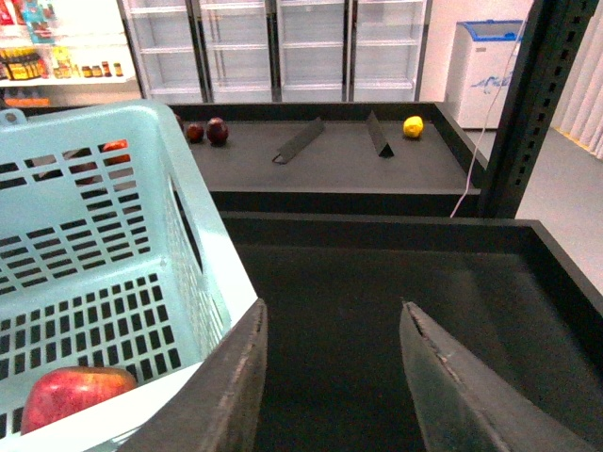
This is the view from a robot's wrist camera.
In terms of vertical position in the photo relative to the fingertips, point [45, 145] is further up.
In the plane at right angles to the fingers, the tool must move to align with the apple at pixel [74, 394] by 184 millimeters left and 185 millimeters down.
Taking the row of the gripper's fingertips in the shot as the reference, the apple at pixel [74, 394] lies below it.
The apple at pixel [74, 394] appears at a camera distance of 288 millimeters.
